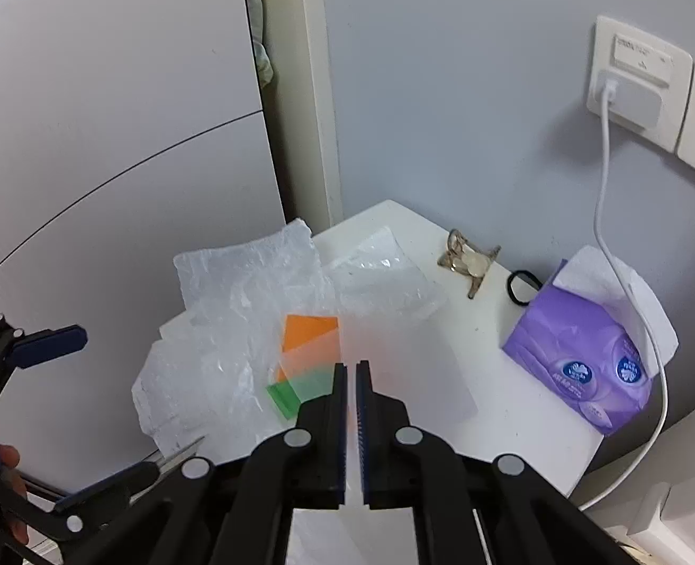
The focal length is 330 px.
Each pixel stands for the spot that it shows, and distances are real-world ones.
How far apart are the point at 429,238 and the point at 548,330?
0.587ft

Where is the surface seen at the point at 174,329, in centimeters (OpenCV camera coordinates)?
(-15.2, 3.9, 26.0)

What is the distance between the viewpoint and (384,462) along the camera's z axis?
0.068m

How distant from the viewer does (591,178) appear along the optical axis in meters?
0.205

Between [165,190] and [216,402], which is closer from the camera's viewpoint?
[216,402]

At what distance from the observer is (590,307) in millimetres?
187

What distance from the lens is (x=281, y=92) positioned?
1.384 feet

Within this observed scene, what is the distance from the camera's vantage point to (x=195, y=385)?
22.2 cm

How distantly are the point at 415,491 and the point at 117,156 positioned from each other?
0.428 m

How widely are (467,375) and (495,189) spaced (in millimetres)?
180

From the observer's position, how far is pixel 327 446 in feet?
0.244

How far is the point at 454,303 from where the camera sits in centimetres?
28.2

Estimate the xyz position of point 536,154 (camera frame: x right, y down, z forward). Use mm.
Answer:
(163, -113, 236)

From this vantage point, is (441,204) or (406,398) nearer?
(406,398)

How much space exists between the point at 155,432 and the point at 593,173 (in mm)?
403

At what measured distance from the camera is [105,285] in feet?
1.212

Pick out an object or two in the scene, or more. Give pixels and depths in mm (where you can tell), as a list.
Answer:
- plastic bag (225, 338): 239 mm
- tissue pack (583, 364): 179 mm
- frosted sheet (416, 364): 246 mm
- wall socket (635, 89)
- white cable (605, 144)

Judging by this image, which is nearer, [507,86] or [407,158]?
[507,86]
